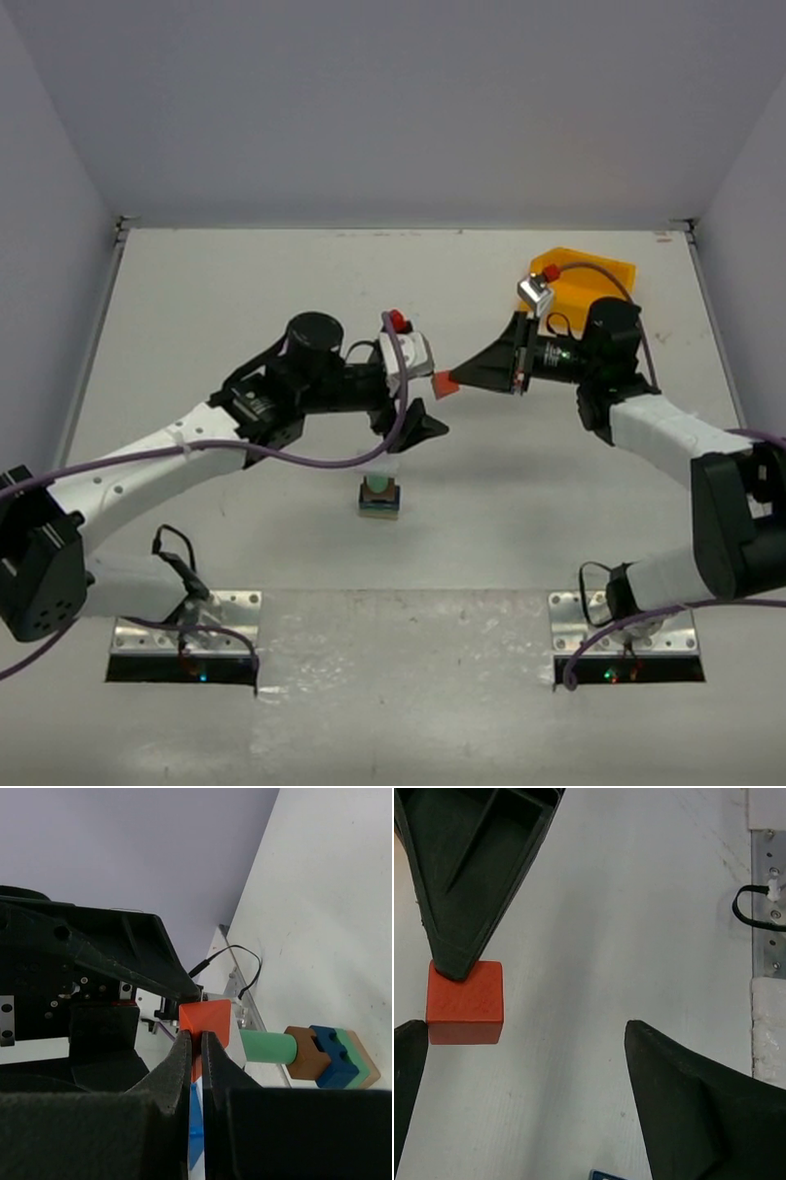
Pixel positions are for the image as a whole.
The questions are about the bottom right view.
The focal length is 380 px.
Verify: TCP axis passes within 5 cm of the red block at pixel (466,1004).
yes
